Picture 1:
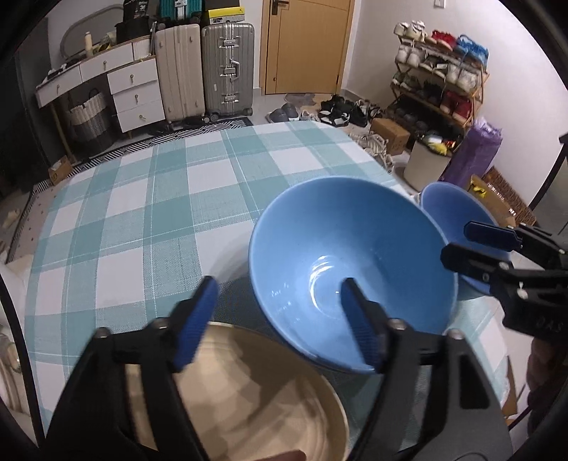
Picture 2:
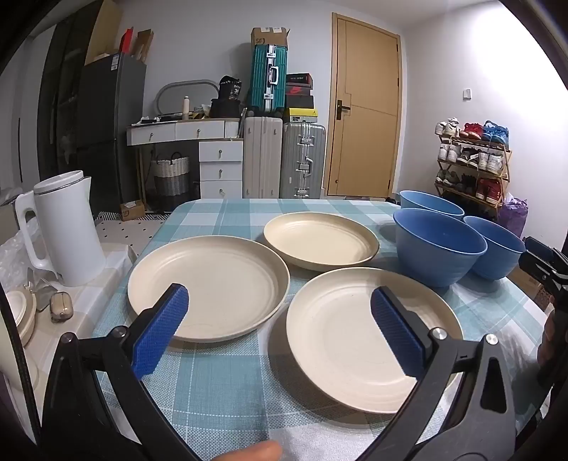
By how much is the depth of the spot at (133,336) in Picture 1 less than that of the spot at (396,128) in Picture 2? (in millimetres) 2309 mm
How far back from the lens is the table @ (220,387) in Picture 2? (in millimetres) around 145 mm
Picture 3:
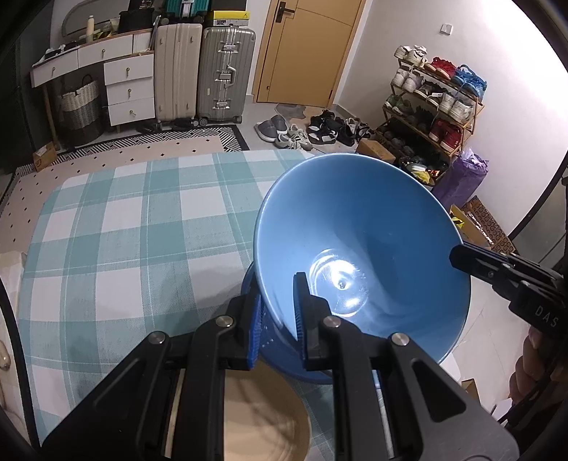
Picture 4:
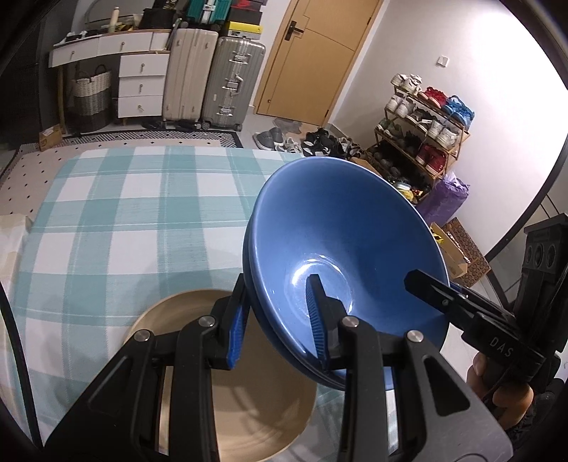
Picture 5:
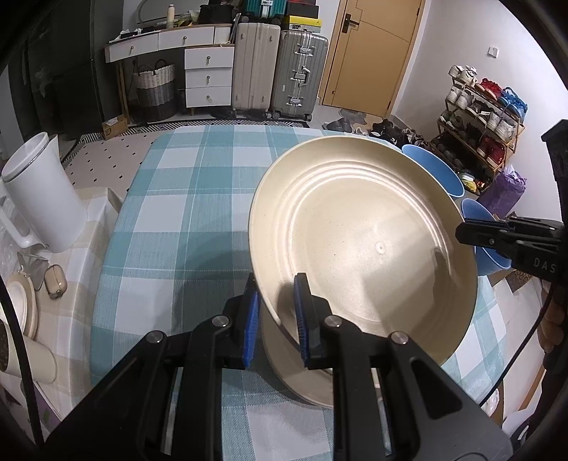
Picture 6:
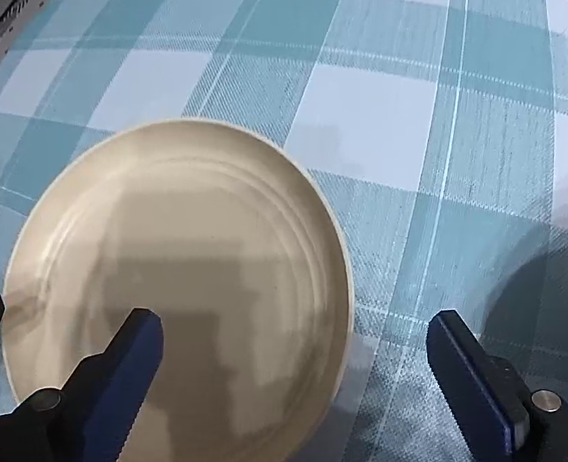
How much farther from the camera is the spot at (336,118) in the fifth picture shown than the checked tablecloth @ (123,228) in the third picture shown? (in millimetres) 1657 mm
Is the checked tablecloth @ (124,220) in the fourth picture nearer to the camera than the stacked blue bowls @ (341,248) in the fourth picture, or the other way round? the stacked blue bowls
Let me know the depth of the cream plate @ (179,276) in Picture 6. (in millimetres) around 205 mm
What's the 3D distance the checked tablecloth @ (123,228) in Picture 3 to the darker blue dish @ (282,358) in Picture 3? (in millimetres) around 342 mm
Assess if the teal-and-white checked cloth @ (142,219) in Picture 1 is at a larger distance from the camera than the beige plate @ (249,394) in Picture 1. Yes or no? yes
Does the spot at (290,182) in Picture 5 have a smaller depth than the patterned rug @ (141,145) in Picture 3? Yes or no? yes
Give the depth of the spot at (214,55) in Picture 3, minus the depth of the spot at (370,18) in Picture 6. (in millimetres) 876 mm
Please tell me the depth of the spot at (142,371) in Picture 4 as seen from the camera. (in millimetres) around 49 mm
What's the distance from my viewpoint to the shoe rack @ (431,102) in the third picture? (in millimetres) around 1075 mm
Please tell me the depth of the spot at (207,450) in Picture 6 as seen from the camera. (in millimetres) around 170 mm
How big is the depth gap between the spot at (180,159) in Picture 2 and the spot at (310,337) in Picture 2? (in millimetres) around 1521 mm
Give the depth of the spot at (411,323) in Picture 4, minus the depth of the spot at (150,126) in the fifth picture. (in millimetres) -1312 mm
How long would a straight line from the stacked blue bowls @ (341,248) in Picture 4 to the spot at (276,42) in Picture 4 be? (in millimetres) around 2355 mm
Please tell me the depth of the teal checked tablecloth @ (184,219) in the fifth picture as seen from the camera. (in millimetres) around 315 mm
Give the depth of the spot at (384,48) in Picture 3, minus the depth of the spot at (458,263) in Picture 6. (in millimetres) 1369 mm
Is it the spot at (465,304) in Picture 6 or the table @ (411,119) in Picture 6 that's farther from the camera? the table @ (411,119) in Picture 6
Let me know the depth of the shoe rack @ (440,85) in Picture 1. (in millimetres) around 1009 mm
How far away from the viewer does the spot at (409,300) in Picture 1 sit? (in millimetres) around 177 mm
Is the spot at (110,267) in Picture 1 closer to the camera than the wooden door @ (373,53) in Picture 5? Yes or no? yes
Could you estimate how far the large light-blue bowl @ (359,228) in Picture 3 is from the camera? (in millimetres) around 214 mm
